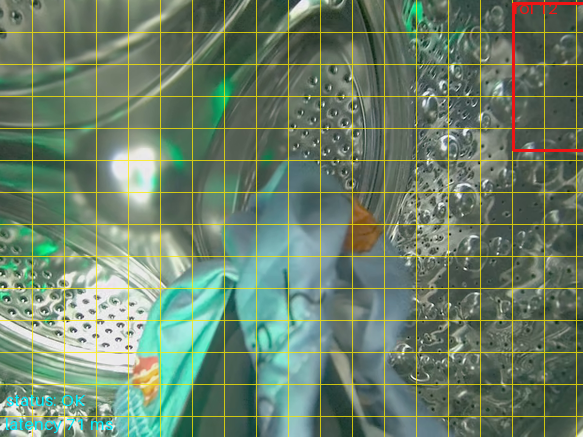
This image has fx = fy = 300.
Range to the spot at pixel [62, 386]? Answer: 235 mm.
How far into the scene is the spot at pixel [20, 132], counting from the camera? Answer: 193 mm.
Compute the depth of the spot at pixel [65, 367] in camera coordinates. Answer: 244 mm.
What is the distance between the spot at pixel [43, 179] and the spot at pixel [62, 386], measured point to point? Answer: 182 mm.
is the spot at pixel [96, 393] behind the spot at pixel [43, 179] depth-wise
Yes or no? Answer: Yes.
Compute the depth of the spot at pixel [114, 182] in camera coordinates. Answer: 224 mm.
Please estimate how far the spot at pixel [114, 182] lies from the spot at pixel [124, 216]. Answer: 29 mm.
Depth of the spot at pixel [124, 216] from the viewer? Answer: 235 mm.
